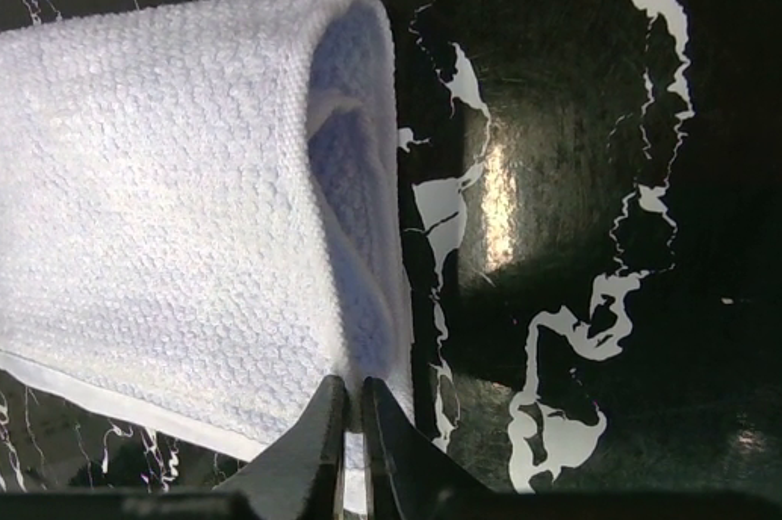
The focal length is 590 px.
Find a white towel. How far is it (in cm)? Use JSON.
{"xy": [152, 191], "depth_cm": 16.1}
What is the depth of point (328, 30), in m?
0.120
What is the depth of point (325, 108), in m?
0.123
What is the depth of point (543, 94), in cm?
11.8
